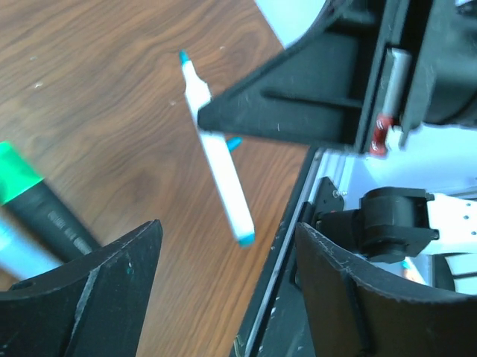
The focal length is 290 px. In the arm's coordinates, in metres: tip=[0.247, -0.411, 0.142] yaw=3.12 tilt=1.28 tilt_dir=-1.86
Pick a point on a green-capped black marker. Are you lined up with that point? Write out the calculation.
Green-capped black marker: at (25, 195)
Where the gripper would land if lowered vertically: (125, 248)
Offset right in the image ~ -0.077 m
Offset up in the image ~ 0.025 m
Image right, in the arm's axes = (cos(yaw), sin(yaw)) = (cos(3.12), sin(3.12)) = (-1.000, 0.022)
Image up, in the arm's axes = (-sin(yaw), cos(yaw)) = (-0.022, -1.000)
Move = offset right * image right + offset up * image up = -0.077 * (-1.000, 0.022) + 0.025 * (-0.022, -1.000) = (0.076, -0.027) m
Goal = tip + move = (0.247, -0.411) + (0.076, -0.027) = (0.323, -0.438) m
Length of the move = sqrt(0.076**2 + (-0.027)**2) = 0.081 m
Lined up (within 0.02 m)? 0.081 >= 0.02, so no
